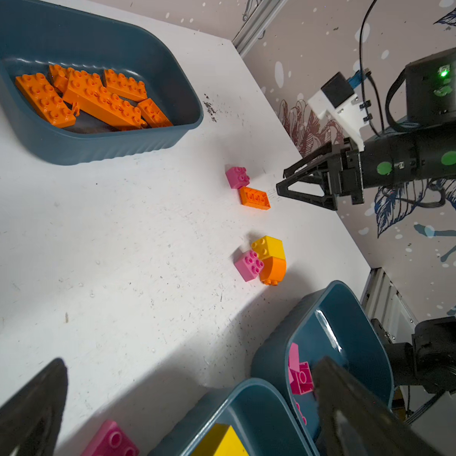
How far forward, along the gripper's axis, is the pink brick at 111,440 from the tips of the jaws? Looks like 1.7 inches.
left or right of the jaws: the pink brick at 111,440 Confirmed: left.
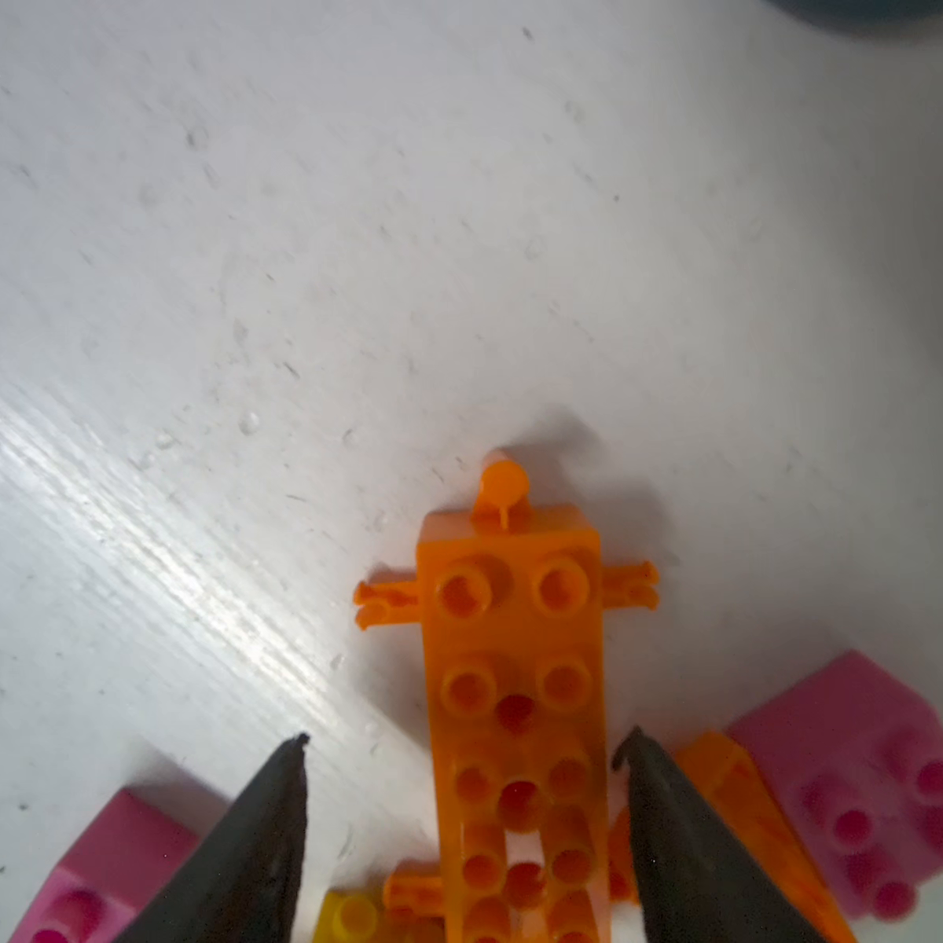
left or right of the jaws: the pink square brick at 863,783 Confirmed: right.
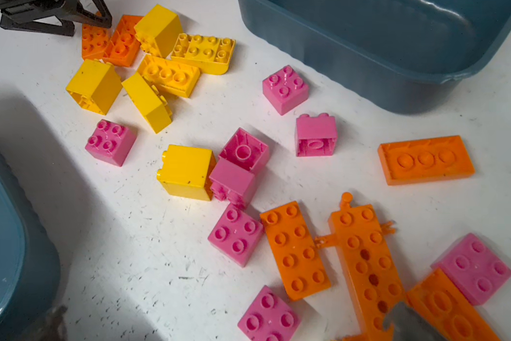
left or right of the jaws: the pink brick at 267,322 Confirmed: right.
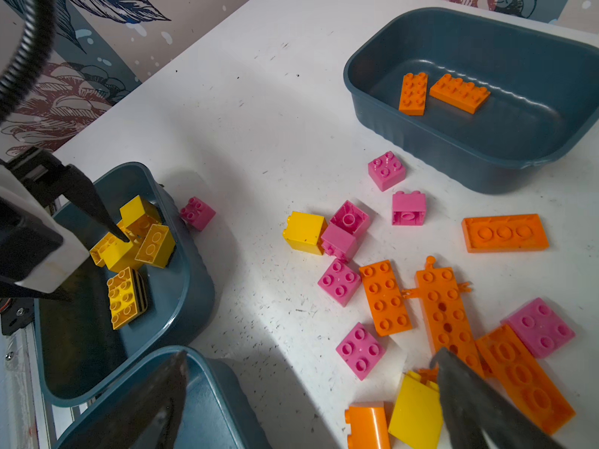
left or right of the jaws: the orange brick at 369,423 Confirmed: right.
